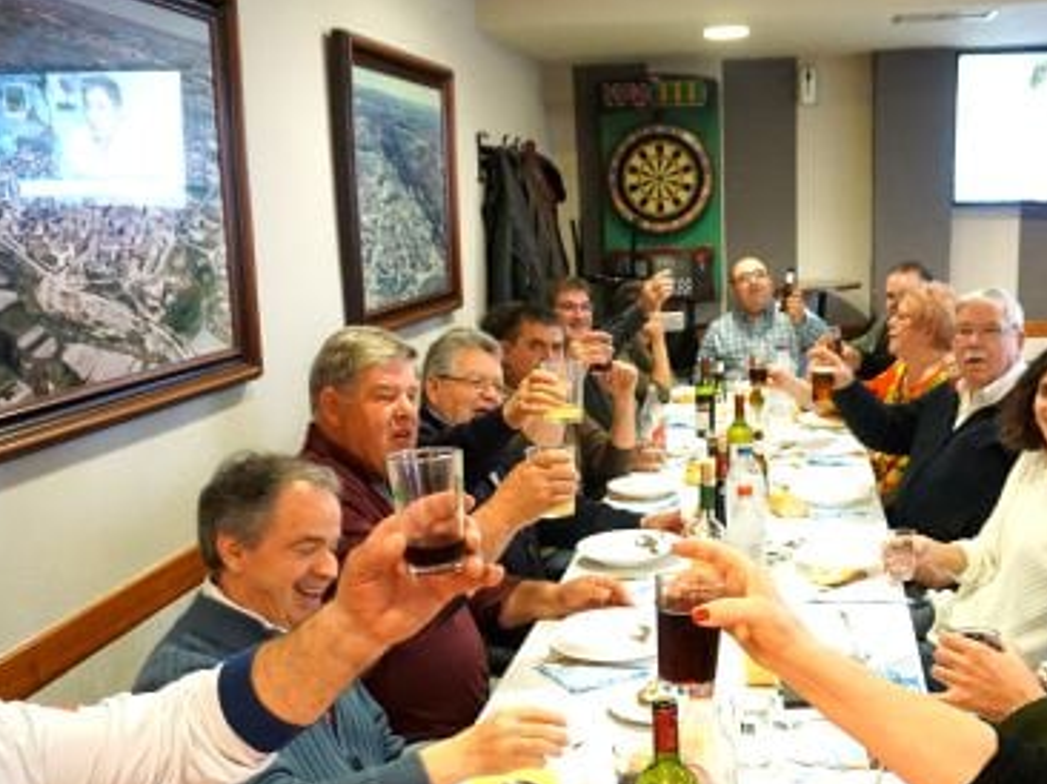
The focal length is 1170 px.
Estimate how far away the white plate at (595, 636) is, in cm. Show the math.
Endpoints: (549, 644), (654, 644)
Actual span ≈ 21.1 cm
Apparent span = 654 − 549 = 105 px
Distance from the camera = focal length × actual span ÷ apparent span = 1170 × 21.1 ÷ 105 = 235.1 cm
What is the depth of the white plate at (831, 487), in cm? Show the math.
Endpoints: (786, 483), (874, 483)
Actual span ≈ 29.3 cm
Apparent span = 874 − 786 = 88 px
Distance from the camera = focal length × actual span ÷ apparent span = 1170 × 29.3 ÷ 88 = 389.6 cm
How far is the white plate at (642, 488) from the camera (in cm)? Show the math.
Endpoints: (606, 488), (677, 484)
Actual span ≈ 23.6 cm
Apparent span = √((677 − 606)² + (488 − 484)²) = 71 px
Distance from the camera = focal length × actual span ÷ apparent span = 1170 × 23.6 ÷ 71 = 388.9 cm
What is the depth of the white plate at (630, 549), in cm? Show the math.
Endpoints: (574, 550), (671, 549)
Actual span ≈ 24.5 cm
Apparent span = √((671 − 574)² + (550 − 549)²) = 97 px
Distance from the camera = focal length × actual span ÷ apparent span = 1170 × 24.5 ÷ 97 = 295.5 cm
